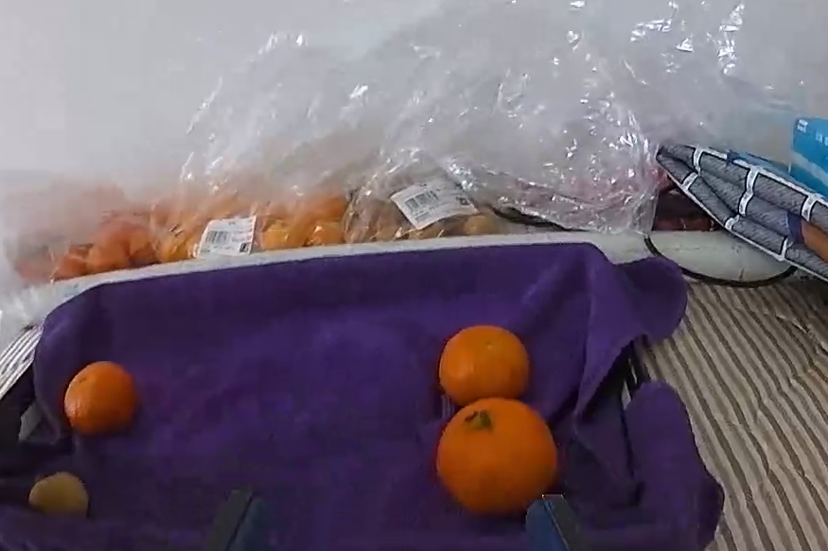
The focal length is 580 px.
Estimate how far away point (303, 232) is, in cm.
41.2
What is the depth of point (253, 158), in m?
0.452
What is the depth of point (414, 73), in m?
0.412
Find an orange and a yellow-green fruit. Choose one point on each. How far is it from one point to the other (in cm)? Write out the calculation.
Orange: pixel (485, 359), depth ≈ 25.0 cm
Yellow-green fruit: pixel (60, 491), depth ≈ 22.2 cm
Difference across the image ≈ 19.6 cm
Depth difference = 25.0 − 22.2 = 2.8 cm
Distance = √(difference across the image² + depth difference²) = √(19.6² + 2.8²) = 19.8 cm
